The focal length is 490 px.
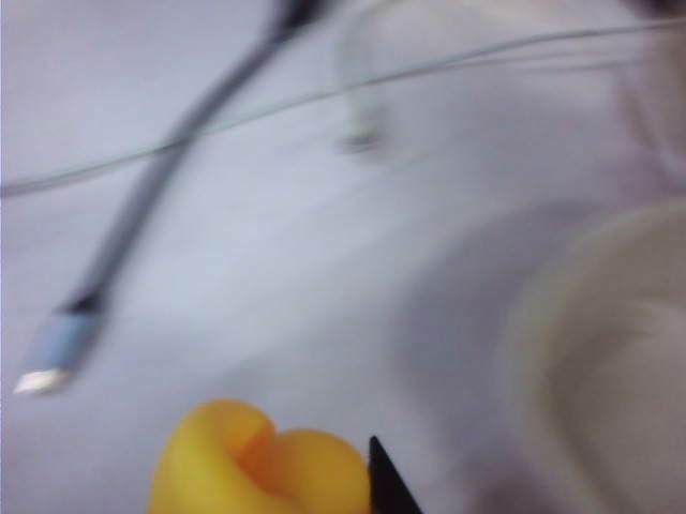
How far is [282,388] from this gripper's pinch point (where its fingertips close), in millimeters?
80

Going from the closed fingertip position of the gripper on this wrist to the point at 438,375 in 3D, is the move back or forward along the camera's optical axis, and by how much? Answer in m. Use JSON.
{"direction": "forward", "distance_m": 0.082}

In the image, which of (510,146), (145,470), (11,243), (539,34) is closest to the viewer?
(145,470)

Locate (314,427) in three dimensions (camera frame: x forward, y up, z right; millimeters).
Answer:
(168, -60, -12)

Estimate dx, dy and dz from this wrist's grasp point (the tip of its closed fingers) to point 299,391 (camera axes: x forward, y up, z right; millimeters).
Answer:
(77, -11, -9)

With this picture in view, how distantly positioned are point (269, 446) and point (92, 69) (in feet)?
0.72

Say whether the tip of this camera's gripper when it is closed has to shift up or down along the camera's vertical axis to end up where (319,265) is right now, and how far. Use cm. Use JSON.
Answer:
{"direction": "up", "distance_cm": 3.3}

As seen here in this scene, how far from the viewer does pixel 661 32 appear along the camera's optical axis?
0.25 metres

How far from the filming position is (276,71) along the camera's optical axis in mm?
230

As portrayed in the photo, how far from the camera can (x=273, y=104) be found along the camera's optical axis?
0.730ft

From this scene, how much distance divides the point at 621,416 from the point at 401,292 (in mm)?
89

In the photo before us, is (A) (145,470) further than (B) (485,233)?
No

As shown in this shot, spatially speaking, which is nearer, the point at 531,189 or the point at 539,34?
the point at 531,189

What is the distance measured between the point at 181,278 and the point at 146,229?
0.087 ft

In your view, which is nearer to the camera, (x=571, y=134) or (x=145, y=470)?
(x=145, y=470)

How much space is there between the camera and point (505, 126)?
8.79 inches

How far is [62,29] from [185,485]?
0.25 meters

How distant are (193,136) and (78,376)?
10.7 centimetres

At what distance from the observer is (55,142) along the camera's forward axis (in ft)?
0.69

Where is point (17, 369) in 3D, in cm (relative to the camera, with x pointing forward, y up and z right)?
(17.1, -4.0, -11.6)

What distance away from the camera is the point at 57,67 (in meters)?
0.23

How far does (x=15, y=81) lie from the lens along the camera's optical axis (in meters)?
0.22

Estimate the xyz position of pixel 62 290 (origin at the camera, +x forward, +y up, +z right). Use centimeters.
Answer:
(18.4, -1.3, -10.7)

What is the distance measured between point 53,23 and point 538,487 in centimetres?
29.2

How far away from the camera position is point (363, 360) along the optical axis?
0.18m

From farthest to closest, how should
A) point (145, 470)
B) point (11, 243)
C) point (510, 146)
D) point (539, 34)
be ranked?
point (539, 34)
point (510, 146)
point (11, 243)
point (145, 470)

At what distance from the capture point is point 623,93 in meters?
0.23
